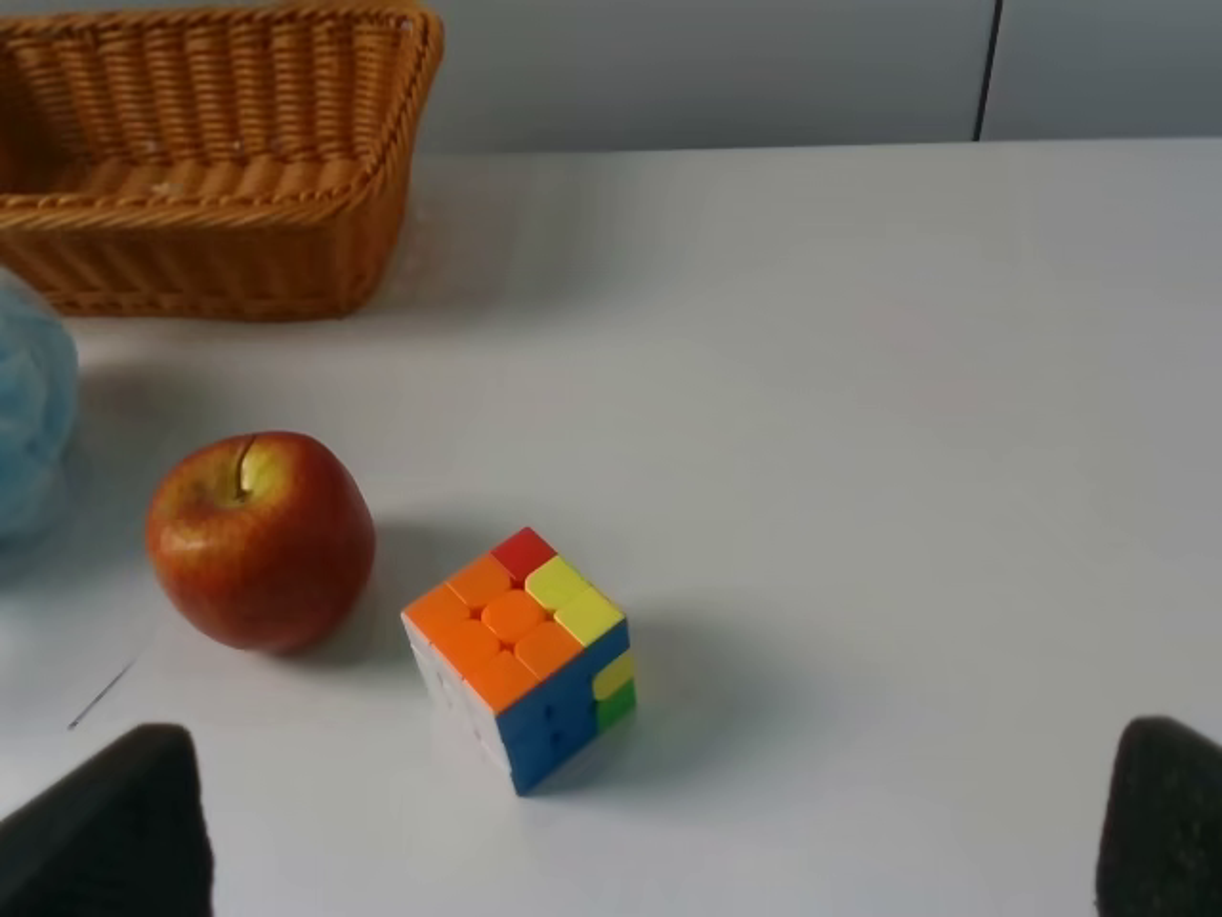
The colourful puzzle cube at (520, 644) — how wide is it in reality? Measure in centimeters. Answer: ~6.4 cm
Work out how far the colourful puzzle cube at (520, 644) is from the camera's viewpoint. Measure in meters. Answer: ~0.371 m
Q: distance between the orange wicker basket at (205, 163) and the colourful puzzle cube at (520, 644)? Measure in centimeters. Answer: ~43.0 cm
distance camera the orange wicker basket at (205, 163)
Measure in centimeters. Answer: ~66.9 cm
